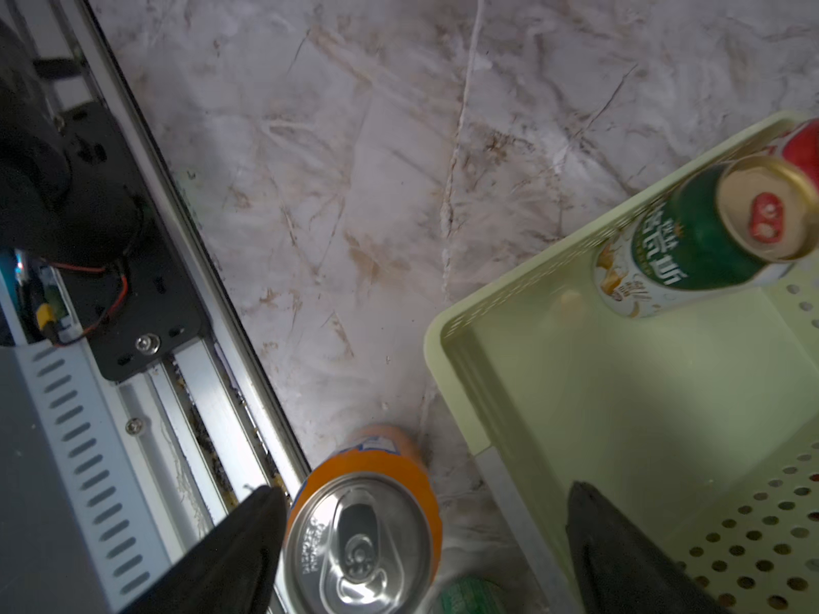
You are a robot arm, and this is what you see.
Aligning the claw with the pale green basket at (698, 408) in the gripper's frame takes 8.1 inches to the right and 3.7 inches down.
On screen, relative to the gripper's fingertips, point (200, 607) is lower.
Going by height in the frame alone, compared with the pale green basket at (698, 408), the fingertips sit lower.
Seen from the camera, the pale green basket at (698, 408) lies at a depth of 10.4 inches.
